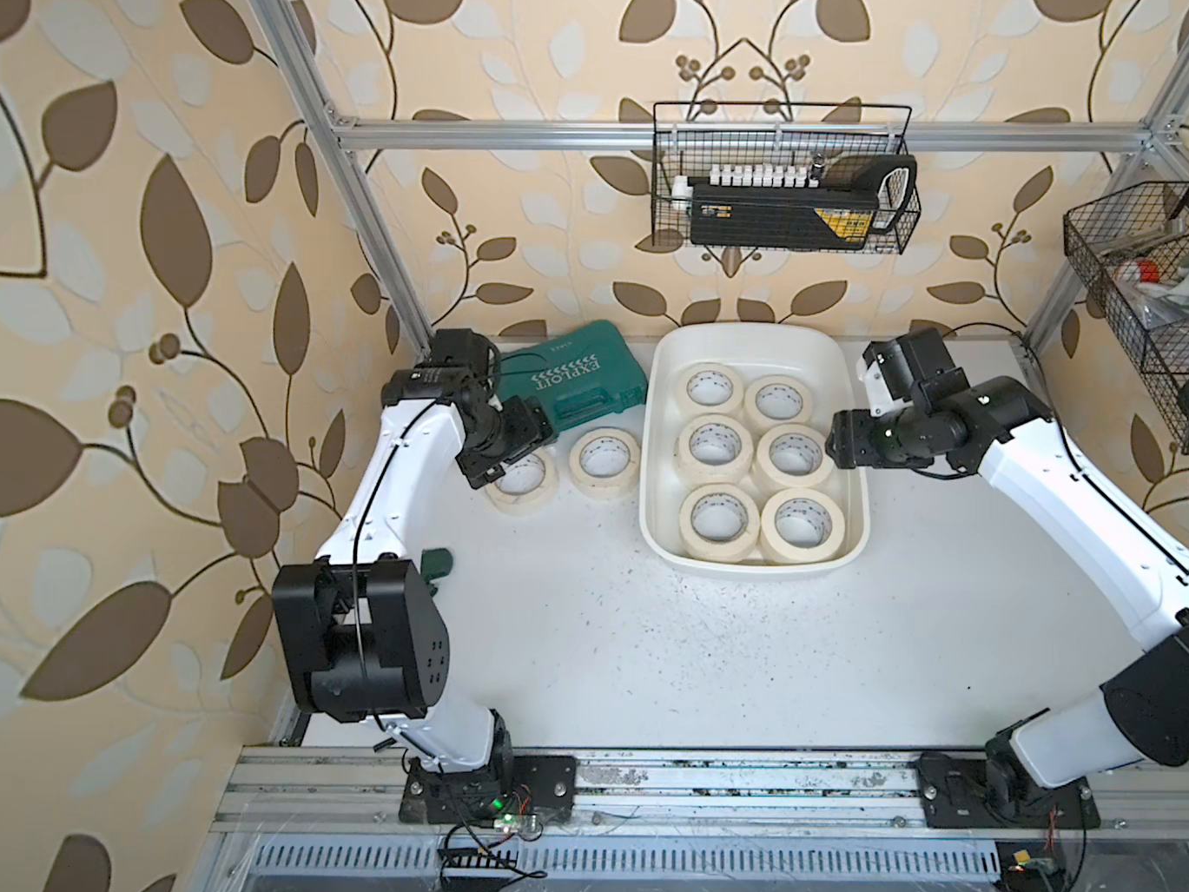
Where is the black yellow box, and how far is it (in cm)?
(853, 199), 85.2 cm
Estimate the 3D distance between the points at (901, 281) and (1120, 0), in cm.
48.6
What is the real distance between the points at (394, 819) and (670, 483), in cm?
55.2
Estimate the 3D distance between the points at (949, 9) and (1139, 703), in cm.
81.0
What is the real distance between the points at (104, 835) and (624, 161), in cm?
97.9
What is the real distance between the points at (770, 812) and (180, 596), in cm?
69.8
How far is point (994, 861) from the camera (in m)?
0.714
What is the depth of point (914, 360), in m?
0.618
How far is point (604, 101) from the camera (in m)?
0.921
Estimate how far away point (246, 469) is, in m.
0.785
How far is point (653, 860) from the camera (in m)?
0.713
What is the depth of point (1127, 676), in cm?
45.9
